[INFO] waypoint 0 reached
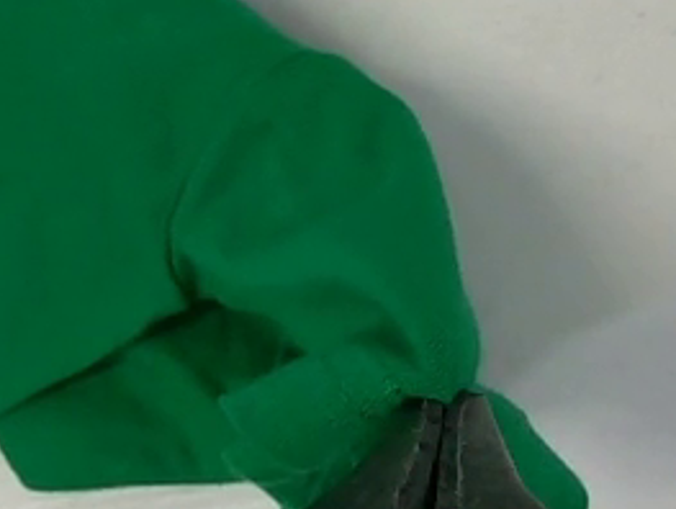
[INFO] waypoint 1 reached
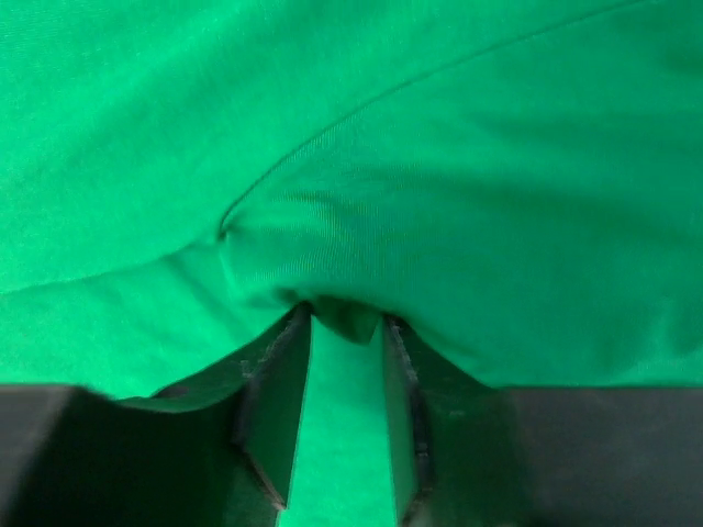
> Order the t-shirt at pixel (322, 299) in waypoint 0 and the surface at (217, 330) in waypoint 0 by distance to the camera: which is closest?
The t-shirt at pixel (322, 299) in waypoint 0.
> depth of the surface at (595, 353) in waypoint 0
0.253 m.
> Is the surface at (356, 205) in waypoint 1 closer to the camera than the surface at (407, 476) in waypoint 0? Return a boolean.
False
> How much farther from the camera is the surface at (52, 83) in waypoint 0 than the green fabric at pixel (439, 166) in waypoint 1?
0.125 m.
